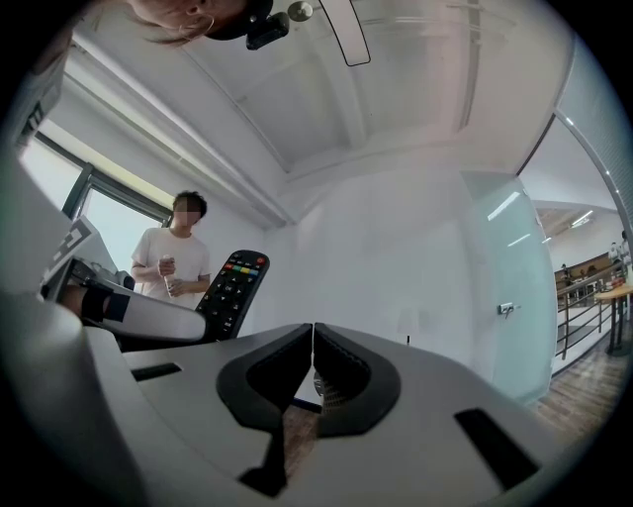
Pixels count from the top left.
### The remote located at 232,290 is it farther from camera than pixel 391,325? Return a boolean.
False

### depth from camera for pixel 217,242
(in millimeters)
1390 millimeters

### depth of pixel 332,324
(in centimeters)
127.4 centimeters

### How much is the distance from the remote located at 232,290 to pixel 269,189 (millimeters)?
2226 millimeters

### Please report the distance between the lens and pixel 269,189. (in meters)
2.030 meters

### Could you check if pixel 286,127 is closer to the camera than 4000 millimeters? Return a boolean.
True

